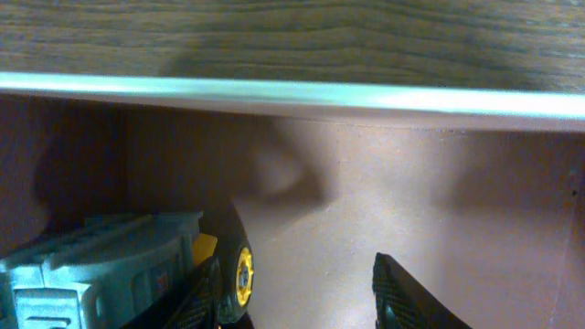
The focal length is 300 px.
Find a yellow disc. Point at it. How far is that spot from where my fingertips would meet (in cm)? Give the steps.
Where the fingertips would meet: pixel (289, 272), depth ≈ 9.5 cm
Yellow disc: pixel (244, 273), depth ≈ 12.2 cm
Forward = object depth - fingertip depth = 12.2 - 9.5 = 2.7 cm
Right of the fingertips ≈ -1.8 cm
Down from the fingertips ≈ 1.1 cm
Distance = √(forward² + right² + down²) = √(2.7² + (-1.8)² + 1.1²) = 3.4 cm
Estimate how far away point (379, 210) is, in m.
0.123
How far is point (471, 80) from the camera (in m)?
0.114
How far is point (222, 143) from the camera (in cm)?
13.1
